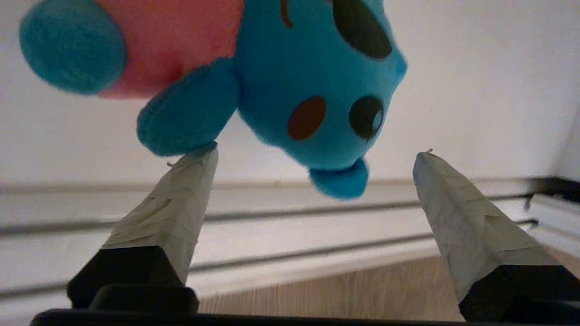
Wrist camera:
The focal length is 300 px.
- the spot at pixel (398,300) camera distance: 45.4 centimeters
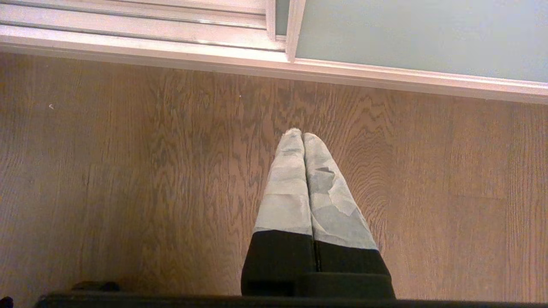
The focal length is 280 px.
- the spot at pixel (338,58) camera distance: 50.5 centimeters
